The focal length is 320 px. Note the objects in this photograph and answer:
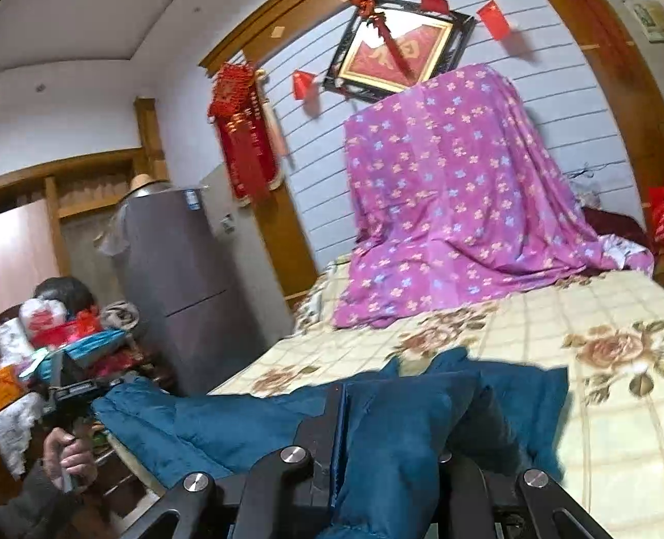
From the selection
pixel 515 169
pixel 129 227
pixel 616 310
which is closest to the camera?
pixel 616 310

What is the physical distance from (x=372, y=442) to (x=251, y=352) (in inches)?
79.10

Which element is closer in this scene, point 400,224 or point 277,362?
point 277,362

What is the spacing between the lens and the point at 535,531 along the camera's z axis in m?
0.037

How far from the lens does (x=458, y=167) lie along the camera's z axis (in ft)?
4.018

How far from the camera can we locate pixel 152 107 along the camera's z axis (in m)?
2.515

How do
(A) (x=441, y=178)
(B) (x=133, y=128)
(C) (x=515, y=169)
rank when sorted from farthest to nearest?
(B) (x=133, y=128) > (A) (x=441, y=178) > (C) (x=515, y=169)

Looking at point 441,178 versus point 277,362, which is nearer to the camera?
point 277,362

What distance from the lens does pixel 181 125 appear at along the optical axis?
7.702 feet

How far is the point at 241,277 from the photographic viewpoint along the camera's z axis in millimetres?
2259

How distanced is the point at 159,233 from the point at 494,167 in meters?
1.711

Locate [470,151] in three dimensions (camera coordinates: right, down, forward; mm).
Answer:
(563, -514, 1172)

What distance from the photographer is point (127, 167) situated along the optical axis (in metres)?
2.403

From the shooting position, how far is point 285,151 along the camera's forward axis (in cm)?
181.4

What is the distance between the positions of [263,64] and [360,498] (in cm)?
230.9

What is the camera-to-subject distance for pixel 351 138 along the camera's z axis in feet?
4.780

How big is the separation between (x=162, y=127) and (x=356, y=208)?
2.298m

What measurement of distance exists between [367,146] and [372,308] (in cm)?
76.9

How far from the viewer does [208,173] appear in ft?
7.443

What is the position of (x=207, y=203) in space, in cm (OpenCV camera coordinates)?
(-96.9, -53.0, 231.0)

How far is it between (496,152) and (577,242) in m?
0.481

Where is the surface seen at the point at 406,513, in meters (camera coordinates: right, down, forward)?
(0.016, 0.053, 0.053)

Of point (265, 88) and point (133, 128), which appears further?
point (133, 128)
